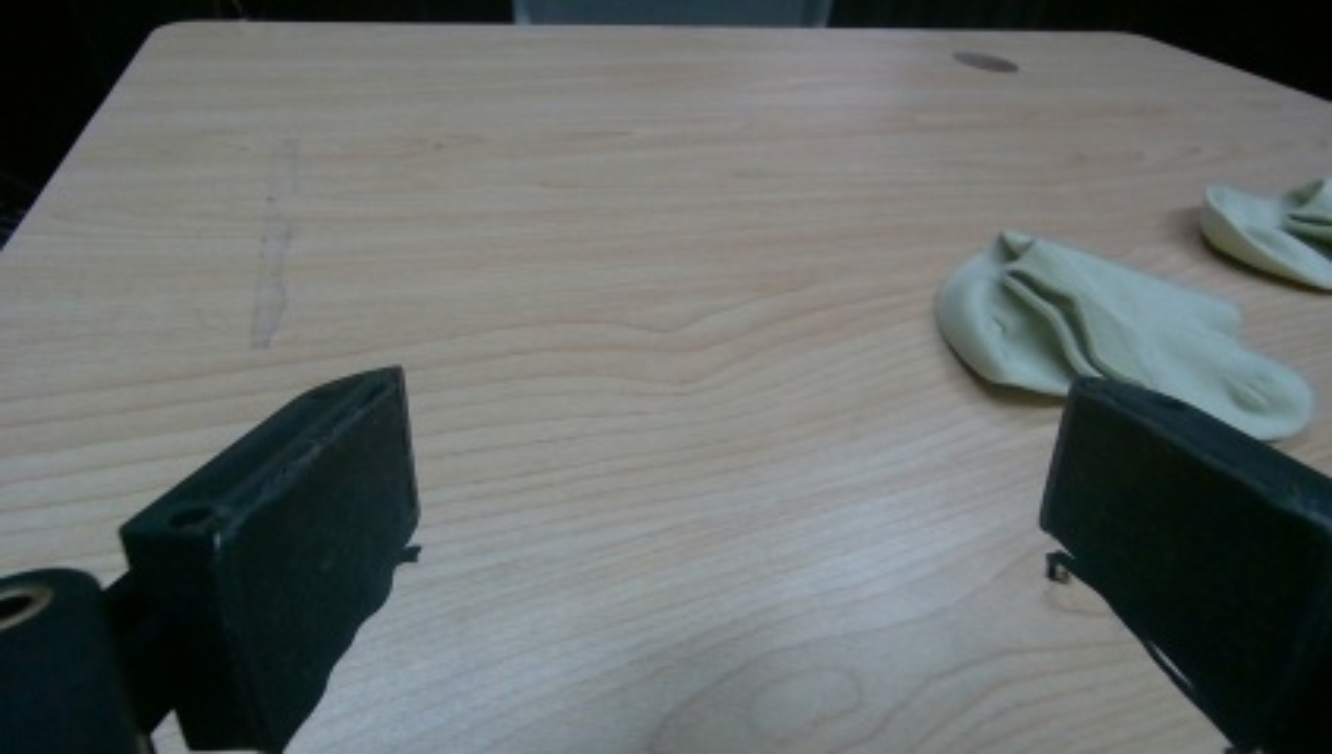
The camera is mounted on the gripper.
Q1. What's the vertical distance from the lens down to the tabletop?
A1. 13.1 cm

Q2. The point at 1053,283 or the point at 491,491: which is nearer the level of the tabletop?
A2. The point at 491,491

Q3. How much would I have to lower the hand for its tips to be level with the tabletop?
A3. 5.4 cm

